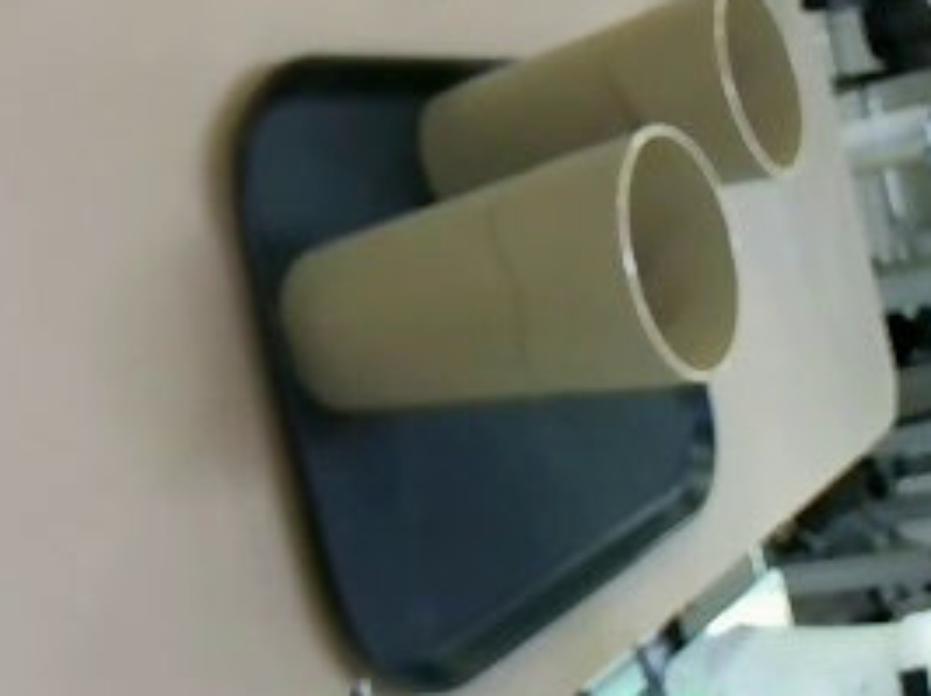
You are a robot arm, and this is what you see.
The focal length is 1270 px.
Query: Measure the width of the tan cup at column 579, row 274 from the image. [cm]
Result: 7.1 cm
